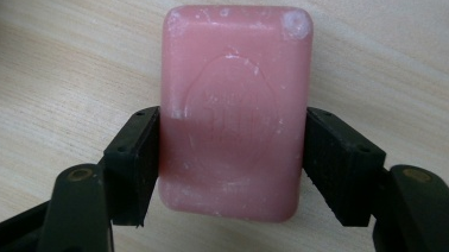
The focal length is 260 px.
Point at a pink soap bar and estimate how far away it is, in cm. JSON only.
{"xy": [236, 48], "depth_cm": 7.8}
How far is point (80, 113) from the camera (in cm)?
12.7
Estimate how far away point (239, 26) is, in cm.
7.7
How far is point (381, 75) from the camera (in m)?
0.107
